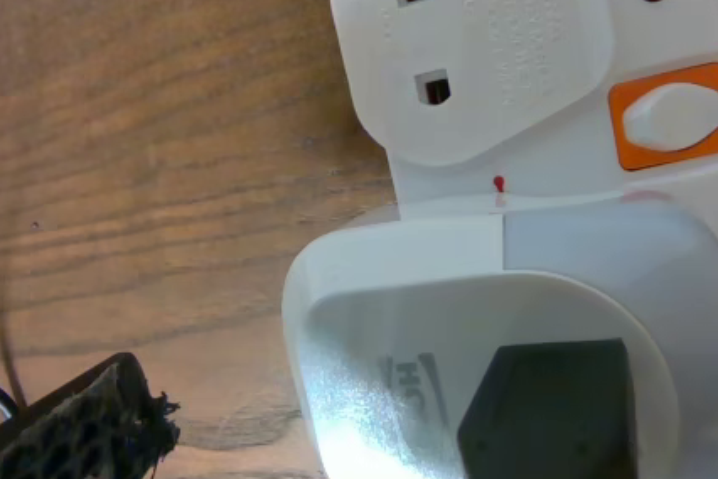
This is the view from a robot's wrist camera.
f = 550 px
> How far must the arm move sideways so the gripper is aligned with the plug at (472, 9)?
right by 12mm
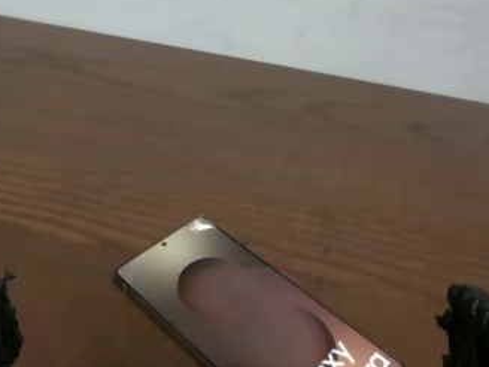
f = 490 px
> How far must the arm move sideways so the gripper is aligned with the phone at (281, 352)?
right by 22mm
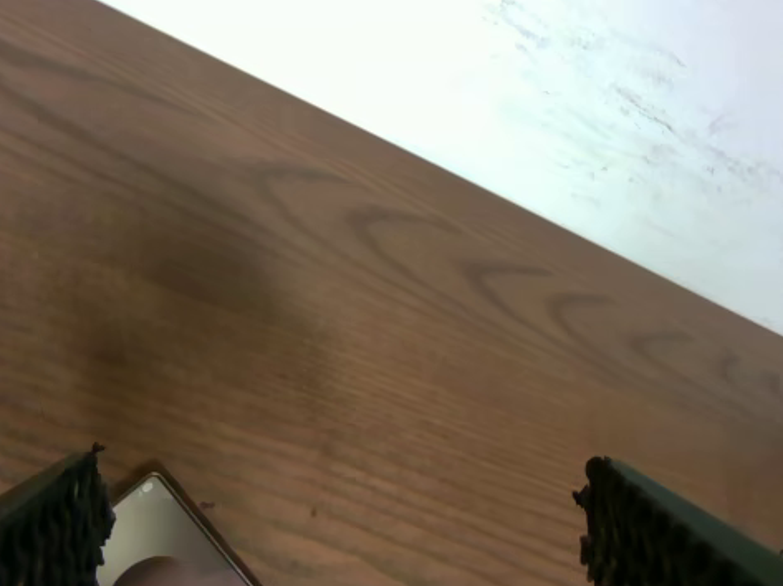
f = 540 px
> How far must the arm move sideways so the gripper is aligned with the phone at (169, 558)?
left by 94mm
